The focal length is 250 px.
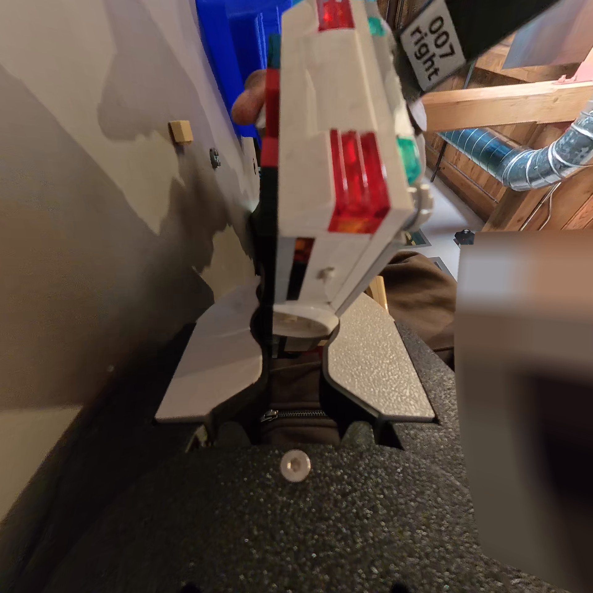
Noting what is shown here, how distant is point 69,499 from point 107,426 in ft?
0.047

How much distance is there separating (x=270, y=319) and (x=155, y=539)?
0.171ft

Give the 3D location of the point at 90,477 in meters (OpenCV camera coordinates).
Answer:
(-0.043, 0.037, 0.051)

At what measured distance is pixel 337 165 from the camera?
3.9 cm

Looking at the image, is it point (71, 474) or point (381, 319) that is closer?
point (71, 474)

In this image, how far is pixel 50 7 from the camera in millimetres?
69

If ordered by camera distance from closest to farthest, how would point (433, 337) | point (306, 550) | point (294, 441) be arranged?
point (306, 550) → point (294, 441) → point (433, 337)

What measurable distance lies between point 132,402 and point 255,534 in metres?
0.045

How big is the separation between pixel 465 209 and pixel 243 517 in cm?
387.8

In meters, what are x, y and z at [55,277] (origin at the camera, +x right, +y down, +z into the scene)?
(-0.061, -0.005, 0.063)

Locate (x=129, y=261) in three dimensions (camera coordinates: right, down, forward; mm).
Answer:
(-62, -13, 92)

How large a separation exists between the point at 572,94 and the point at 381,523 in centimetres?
258.8

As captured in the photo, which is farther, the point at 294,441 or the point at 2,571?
the point at 294,441

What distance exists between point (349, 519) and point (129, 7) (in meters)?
0.196

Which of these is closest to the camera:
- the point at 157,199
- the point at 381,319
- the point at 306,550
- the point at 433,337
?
the point at 306,550

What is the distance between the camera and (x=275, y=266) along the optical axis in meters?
0.050

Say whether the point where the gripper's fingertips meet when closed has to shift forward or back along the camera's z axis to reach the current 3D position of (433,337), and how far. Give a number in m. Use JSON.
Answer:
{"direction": "forward", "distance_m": 0.143}

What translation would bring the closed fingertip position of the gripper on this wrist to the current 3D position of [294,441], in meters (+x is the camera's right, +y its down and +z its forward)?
(-0.001, 0.153, 0.102)

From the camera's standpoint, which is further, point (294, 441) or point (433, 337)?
point (433, 337)

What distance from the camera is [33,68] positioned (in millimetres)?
62

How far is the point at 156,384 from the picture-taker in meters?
0.070

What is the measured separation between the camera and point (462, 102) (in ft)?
4.936

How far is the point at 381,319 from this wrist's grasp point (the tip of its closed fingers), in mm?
62

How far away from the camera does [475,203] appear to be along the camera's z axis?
309.1cm

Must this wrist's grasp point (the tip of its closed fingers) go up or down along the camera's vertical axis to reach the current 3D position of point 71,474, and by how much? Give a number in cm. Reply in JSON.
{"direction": "down", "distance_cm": 4.7}

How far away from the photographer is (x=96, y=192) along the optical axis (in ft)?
0.260

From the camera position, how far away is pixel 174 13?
16.2cm
